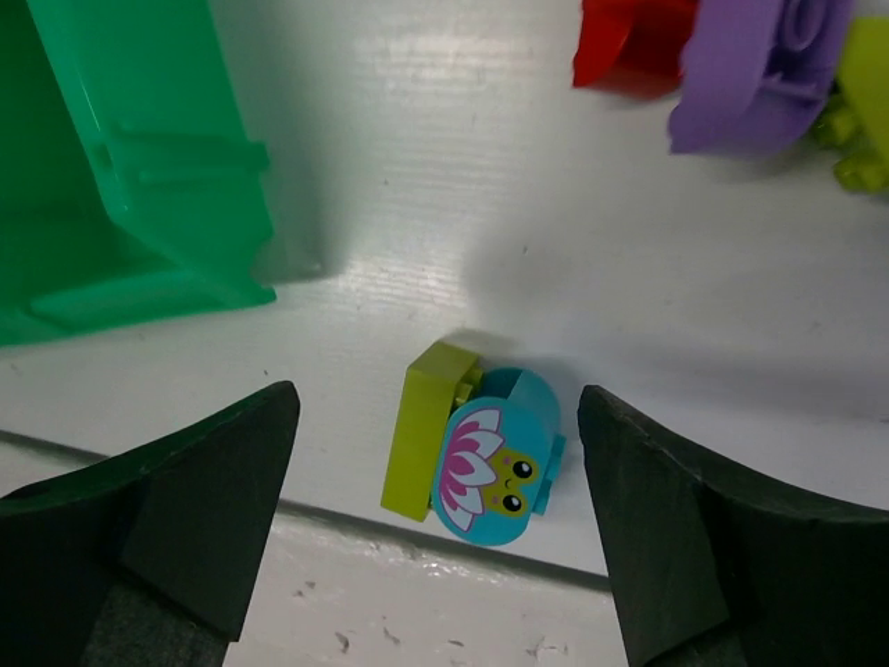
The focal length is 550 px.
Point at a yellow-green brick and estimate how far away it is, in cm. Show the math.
Position in the image: (438, 431)
Edges: (390, 511), (454, 346)
Apparent span = √((454 - 390)² + (511 - 346)²) = 177 px
True span ≈ 7.0 cm
Distance = focal length · true span / apparent span = 550 · 7.0 / 177 = 21.8 cm
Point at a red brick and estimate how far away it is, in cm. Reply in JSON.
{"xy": [632, 35], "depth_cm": 14.4}
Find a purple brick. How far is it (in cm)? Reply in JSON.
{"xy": [757, 63], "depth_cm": 11.9}
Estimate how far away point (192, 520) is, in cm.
9.4
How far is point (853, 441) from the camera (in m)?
0.188
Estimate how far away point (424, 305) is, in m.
0.223
